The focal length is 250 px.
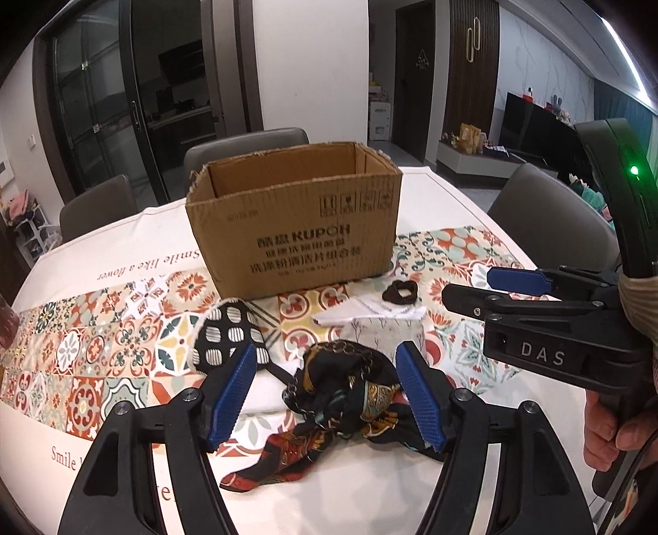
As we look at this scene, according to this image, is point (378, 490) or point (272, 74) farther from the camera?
point (272, 74)

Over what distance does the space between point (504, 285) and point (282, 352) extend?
23.4 centimetres

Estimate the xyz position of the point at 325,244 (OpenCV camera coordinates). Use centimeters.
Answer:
(-0.1, -4.0, 28.5)

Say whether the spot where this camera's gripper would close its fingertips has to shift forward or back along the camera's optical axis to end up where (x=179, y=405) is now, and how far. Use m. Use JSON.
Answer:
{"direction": "back", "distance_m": 0.064}

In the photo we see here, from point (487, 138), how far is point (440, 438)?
316.5 cm

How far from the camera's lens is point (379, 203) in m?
0.261

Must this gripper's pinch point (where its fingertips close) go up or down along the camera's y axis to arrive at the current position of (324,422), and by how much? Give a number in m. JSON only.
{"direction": "down", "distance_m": 0.076}

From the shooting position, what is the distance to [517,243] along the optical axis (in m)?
0.489

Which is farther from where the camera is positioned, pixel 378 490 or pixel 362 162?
pixel 362 162

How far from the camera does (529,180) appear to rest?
443mm

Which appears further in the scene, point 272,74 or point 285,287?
point 272,74

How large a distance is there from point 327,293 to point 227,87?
4.812ft

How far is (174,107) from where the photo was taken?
2426 millimetres

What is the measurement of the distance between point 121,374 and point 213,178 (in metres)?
0.313

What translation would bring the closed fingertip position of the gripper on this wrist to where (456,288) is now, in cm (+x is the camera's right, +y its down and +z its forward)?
(8.3, -2.9, 1.5)

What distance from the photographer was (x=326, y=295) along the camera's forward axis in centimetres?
33.2

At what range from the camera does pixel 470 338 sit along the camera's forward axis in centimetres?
27.4

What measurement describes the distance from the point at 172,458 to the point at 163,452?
9.30 inches

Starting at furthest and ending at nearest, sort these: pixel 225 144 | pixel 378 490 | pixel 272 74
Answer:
pixel 272 74 → pixel 225 144 → pixel 378 490

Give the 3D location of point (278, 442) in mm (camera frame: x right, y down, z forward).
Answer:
(-43, 146, 191)

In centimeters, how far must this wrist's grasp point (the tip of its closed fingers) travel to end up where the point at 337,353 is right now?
7.0

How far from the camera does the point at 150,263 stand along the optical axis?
396 mm

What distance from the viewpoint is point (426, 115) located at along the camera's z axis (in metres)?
2.217

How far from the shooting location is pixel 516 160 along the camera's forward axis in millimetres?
1949

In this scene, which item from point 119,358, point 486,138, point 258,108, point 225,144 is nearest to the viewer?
point 119,358

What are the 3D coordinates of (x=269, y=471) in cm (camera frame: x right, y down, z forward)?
(-5.0, 16.6, 17.0)

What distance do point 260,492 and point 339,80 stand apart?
1.538 metres
